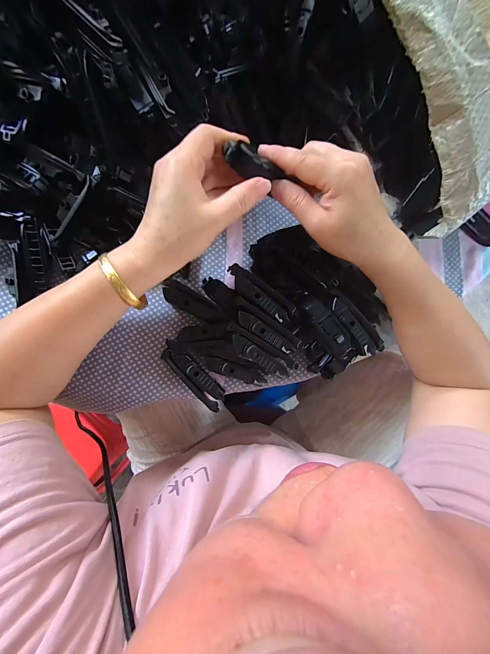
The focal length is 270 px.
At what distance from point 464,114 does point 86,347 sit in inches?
14.52

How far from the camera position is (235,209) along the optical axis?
0.21 m

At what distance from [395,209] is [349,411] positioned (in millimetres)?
287

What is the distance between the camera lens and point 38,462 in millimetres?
193

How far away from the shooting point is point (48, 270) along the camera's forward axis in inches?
10.48

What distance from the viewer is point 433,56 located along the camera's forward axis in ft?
0.69

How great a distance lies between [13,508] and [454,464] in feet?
1.11

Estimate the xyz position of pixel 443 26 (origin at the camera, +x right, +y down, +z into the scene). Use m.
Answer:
(0.144, -0.217, 0.203)

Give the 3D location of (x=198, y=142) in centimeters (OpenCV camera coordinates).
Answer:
(-3.4, -13.1, 19.4)

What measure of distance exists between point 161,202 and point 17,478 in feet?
0.72

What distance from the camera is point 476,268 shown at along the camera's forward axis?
0.34 meters

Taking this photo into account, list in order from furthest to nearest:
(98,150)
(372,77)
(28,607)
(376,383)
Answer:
1. (376,383)
2. (372,77)
3. (98,150)
4. (28,607)

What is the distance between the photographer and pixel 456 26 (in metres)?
0.20

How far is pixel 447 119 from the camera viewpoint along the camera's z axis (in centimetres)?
22.9

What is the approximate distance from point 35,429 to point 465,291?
47.1 cm

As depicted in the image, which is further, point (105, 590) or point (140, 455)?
point (140, 455)

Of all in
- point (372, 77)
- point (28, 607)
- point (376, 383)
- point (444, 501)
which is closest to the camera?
point (28, 607)

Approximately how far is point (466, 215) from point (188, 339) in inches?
11.51

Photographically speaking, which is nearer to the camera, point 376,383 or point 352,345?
point 352,345

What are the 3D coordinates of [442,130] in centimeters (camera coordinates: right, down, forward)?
(16.7, -16.6, 23.4)

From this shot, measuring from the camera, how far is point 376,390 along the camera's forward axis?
1.288 ft

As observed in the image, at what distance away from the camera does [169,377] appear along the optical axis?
278mm
